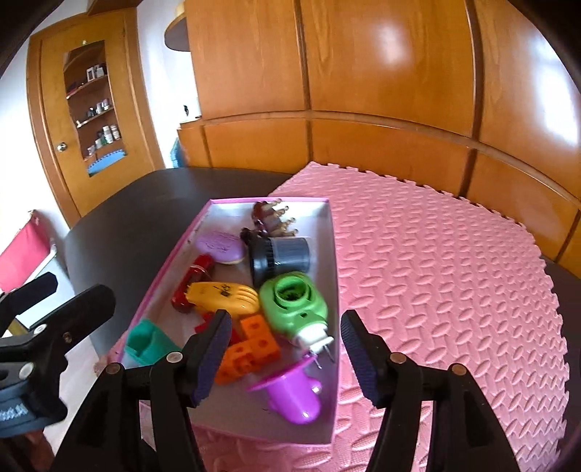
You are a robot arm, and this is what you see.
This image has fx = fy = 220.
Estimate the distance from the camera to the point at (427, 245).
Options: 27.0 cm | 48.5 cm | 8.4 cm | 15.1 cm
27.0 cm
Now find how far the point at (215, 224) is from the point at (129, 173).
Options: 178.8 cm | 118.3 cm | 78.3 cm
178.8 cm
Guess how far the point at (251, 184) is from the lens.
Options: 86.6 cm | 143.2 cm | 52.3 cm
52.3 cm
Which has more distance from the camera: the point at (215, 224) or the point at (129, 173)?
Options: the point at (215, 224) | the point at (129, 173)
the point at (129, 173)
